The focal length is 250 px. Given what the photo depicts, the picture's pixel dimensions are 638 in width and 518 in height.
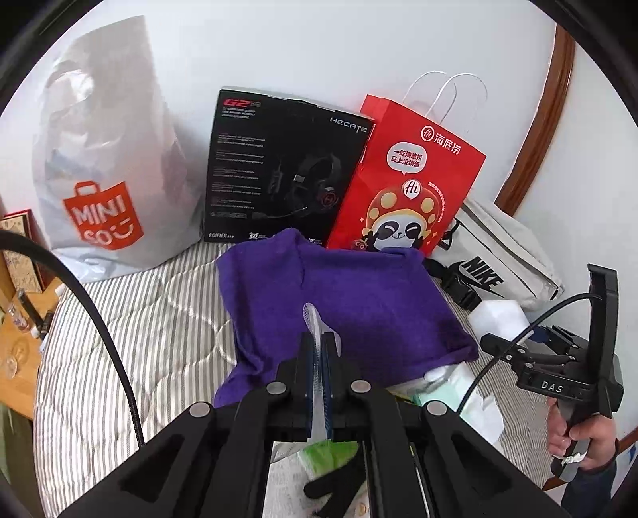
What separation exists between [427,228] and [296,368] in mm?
417

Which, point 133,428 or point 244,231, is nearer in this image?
point 133,428

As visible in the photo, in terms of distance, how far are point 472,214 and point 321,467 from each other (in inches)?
18.90

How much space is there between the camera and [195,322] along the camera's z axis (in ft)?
0.870

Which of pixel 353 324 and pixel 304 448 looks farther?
pixel 353 324

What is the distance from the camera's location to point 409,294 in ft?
1.328

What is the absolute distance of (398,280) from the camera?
0.421 metres

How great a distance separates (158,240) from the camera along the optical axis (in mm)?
269

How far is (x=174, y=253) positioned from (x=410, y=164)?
0.382 m

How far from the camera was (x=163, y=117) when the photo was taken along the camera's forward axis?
0.599 feet

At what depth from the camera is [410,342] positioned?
0.328 meters

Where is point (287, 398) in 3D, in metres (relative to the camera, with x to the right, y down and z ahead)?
(-0.009, 0.040, 0.073)

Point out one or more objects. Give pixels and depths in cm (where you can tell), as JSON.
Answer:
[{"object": "thin clear textured sheet", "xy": [316, 326]}, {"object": "white Miniso bag", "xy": [107, 171]}, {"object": "purple towel", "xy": [350, 303], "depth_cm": 35.0}, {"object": "black headset box", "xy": [279, 167], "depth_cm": 30.5}, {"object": "wooden table", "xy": [22, 384]}]

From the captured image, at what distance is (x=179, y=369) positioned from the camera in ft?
0.716

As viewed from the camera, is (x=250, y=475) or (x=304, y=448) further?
(x=304, y=448)

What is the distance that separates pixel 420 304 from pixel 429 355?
0.102 m

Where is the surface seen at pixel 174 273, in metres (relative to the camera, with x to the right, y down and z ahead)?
(-0.196, -0.004, 0.303)

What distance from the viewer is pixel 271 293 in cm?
32.1
